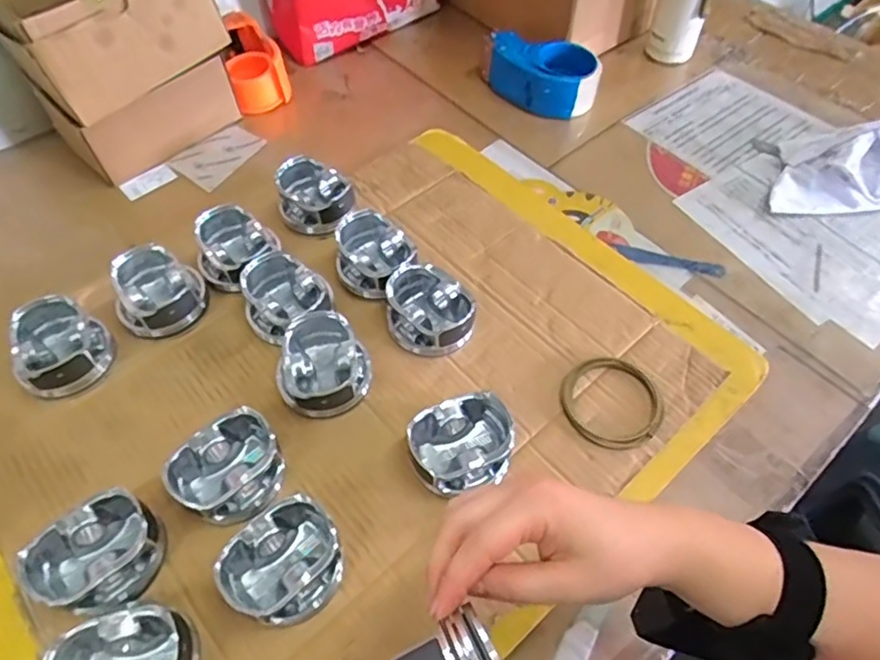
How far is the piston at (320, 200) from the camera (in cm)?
66.2
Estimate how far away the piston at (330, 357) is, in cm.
54.0
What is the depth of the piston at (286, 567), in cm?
44.6
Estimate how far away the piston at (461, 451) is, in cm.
50.1
